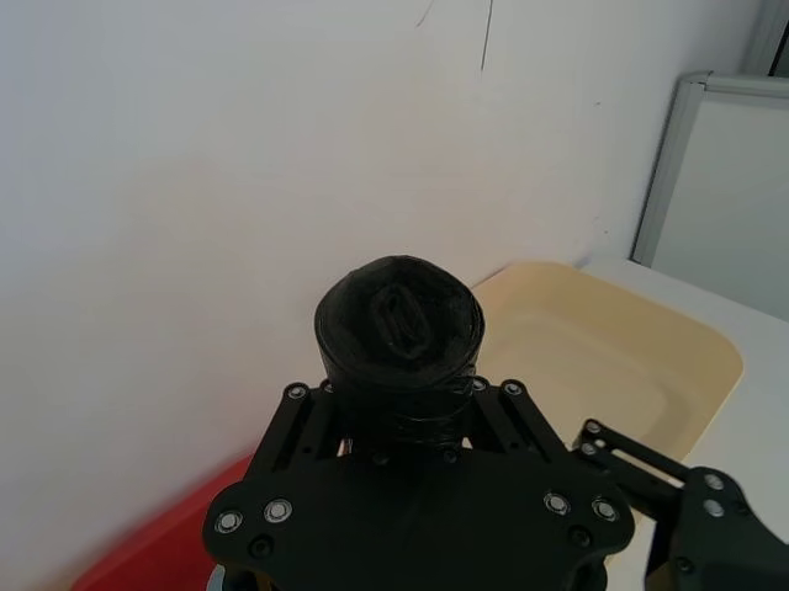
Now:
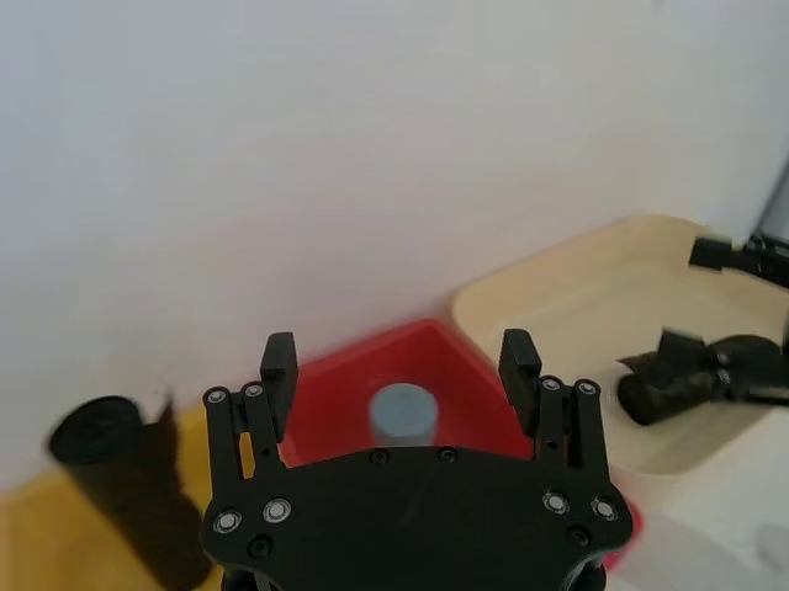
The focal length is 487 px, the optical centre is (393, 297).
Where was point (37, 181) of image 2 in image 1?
out of view
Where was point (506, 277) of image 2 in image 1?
hidden
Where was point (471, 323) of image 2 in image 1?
hidden
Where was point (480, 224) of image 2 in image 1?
hidden
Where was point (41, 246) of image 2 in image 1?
out of view
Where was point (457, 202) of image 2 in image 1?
hidden
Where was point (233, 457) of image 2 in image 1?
on the gripper
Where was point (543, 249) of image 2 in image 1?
hidden
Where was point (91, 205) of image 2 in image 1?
out of view
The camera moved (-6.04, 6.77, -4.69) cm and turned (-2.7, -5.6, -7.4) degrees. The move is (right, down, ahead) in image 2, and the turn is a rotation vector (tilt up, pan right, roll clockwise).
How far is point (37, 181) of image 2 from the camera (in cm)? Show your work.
In image 1: out of view, so can't triangulate
Estimated depth ≈ 26.5 cm
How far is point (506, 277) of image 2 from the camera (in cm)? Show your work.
In image 1: hidden, so can't triangulate
Estimated depth ≈ 55.6 cm
